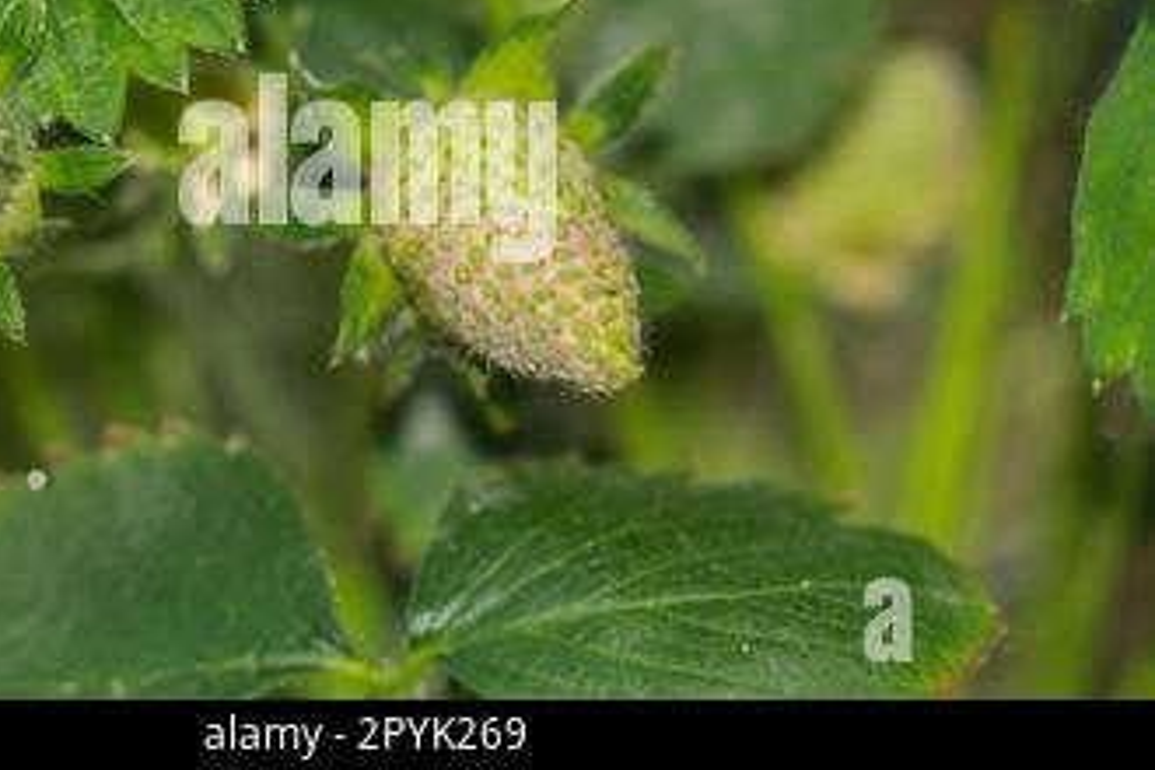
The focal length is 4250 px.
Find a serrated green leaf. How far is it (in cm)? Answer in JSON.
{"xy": [677, 593], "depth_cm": 31.7}
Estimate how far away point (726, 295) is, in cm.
43.5
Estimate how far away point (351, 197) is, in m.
0.32
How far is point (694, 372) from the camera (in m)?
0.45
